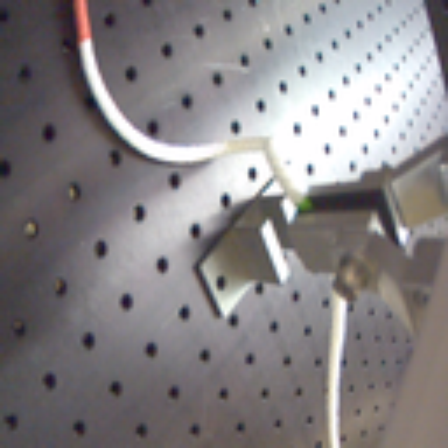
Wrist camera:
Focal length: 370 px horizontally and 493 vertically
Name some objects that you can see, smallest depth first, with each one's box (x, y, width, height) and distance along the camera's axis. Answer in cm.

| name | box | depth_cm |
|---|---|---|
| white cable | [80, 38, 186, 126] | 18.3 |
| metal bracket | [200, 186, 94, 132] | 21.0 |

